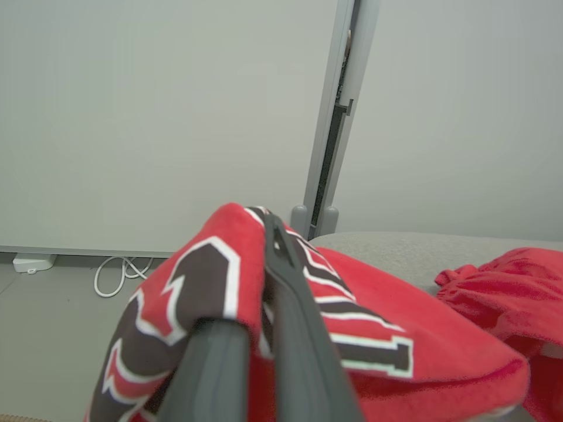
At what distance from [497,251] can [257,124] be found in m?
0.474

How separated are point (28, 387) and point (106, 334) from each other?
157 millimetres

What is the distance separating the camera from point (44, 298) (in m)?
0.661

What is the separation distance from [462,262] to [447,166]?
15.81 inches

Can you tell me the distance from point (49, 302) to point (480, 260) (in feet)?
2.904

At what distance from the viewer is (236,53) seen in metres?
0.536

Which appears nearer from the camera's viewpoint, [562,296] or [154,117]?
[562,296]

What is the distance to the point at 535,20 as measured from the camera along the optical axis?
0.550 metres

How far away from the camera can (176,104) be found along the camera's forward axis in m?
0.569

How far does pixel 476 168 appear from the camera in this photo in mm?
713

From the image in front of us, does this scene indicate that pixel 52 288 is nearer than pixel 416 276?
No

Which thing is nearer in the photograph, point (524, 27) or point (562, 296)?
point (562, 296)

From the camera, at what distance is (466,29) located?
1.807 ft

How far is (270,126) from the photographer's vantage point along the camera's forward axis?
24.22 inches

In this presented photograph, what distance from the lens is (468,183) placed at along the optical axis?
2.410 feet

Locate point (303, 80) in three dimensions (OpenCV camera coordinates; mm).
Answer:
(43, -262, 576)

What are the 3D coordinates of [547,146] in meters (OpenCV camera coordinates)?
(0.640, -0.156, 0.697)

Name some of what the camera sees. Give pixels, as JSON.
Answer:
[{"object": "jersey", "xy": [207, 281]}]
